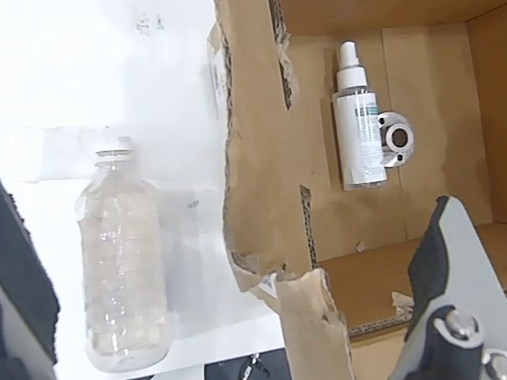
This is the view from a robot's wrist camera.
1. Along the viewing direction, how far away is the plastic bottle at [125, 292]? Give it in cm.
34.2 centimetres.
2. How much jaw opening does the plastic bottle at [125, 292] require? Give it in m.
0.063 metres.
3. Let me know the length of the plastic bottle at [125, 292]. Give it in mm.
182 millimetres.
